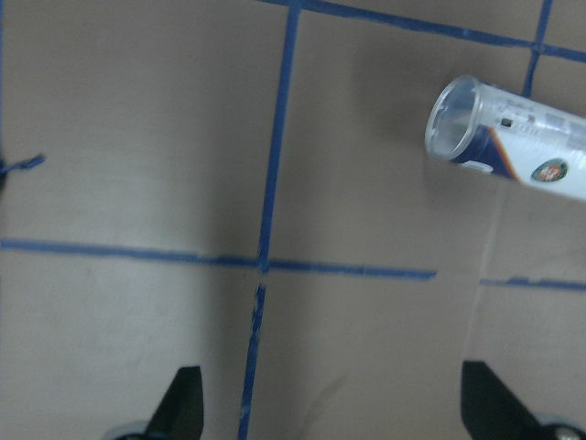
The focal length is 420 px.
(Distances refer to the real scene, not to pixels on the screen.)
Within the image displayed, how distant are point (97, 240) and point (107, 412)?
0.176 metres

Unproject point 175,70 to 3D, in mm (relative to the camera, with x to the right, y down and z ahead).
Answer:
(-106, -130, 370)

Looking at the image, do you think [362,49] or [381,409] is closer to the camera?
[362,49]

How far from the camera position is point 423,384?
18.63 inches

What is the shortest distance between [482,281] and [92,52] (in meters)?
0.441

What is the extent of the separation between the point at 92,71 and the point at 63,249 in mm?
160

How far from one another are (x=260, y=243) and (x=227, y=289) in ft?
0.183

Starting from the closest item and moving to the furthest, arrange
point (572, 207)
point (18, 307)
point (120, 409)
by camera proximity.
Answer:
point (18, 307) < point (120, 409) < point (572, 207)

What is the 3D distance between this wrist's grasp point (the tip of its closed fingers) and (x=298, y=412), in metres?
0.330

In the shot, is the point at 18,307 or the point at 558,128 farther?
the point at 18,307

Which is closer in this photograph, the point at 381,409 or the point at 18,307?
the point at 18,307

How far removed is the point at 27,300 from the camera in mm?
387

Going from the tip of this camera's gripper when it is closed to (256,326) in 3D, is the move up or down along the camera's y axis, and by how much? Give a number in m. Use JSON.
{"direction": "down", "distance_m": 0.050}

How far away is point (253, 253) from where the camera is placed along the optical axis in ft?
1.356

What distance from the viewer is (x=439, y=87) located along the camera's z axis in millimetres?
411

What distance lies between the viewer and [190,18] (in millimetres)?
364

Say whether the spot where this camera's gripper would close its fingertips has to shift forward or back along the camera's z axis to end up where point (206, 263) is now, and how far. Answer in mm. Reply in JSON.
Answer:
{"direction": "forward", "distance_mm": 247}

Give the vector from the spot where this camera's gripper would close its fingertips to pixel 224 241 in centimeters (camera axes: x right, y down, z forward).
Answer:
(-8.1, -3.7, 24.6)

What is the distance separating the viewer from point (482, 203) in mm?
442

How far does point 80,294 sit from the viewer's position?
39.4cm

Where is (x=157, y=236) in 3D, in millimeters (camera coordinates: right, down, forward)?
(-130, 17, 395)

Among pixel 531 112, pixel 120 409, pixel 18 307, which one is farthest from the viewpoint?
pixel 120 409

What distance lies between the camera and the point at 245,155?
1.293 feet

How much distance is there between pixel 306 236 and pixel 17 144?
0.267 metres

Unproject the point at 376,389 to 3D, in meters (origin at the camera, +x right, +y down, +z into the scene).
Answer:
(0.088, 0.186, 0.465)

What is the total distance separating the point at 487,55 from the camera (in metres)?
0.413

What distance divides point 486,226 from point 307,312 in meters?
0.210
